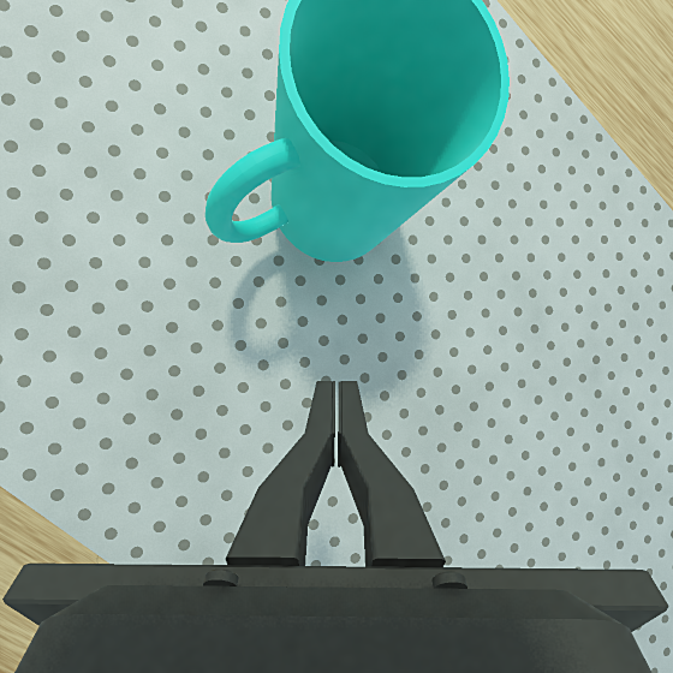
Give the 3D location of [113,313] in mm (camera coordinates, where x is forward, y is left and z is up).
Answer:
(195, 119, 13)

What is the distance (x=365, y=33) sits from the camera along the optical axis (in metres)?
0.14

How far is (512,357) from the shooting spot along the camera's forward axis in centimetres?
24.2

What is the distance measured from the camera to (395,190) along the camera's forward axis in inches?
4.46

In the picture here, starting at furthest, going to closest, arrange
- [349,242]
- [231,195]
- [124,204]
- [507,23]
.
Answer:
[507,23]
[124,204]
[349,242]
[231,195]

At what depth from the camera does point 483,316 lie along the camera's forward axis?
238 millimetres

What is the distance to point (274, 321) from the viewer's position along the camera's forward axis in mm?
211

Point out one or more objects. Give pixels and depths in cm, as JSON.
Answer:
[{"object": "mug", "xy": [374, 109], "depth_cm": 18.2}]

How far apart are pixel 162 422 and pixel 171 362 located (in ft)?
0.11

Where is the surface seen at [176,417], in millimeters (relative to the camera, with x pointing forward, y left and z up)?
(200, 88, -45)

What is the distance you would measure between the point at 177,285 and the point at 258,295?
0.04m

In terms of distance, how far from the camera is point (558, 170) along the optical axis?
0.820ft

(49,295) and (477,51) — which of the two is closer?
(477,51)

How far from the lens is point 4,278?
185mm

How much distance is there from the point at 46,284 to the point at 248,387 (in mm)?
116

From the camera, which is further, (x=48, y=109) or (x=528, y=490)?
(x=528, y=490)

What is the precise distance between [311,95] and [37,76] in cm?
14.7

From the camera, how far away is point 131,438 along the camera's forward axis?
0.642ft
